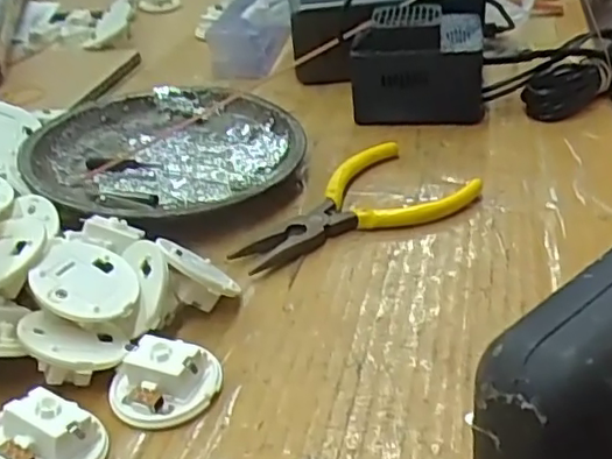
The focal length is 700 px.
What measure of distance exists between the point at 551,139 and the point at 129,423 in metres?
0.282

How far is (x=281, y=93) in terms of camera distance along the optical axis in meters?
0.471

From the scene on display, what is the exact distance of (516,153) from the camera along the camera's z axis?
386 mm

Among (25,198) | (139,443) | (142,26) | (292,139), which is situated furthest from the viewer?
(142,26)

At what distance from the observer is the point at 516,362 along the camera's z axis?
0.093 meters

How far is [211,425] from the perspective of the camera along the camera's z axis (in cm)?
23.7

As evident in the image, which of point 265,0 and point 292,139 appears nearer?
point 292,139

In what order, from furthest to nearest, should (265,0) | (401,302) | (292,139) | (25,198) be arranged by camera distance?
1. (265,0)
2. (292,139)
3. (25,198)
4. (401,302)

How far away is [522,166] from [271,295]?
0.532 ft

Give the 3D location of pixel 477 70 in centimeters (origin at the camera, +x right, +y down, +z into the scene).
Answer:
(9.9, -9.2, 40.5)

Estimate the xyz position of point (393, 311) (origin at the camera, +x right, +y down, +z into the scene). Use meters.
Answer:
(0.035, 0.033, 0.279)

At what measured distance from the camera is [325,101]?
463 mm

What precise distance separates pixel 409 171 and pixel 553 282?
108 mm

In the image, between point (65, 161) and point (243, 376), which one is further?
point (65, 161)

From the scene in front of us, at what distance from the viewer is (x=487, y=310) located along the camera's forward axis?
276 millimetres

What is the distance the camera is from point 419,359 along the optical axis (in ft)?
0.841

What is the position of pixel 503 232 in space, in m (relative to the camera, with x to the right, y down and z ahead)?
(0.091, 0.001, 0.320)

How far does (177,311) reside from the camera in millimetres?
279

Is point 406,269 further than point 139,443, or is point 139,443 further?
point 406,269

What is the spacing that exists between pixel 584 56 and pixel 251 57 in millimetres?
219

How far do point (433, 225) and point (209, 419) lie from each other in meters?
0.144

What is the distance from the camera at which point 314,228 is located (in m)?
0.319

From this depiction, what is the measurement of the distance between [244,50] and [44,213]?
0.723 feet
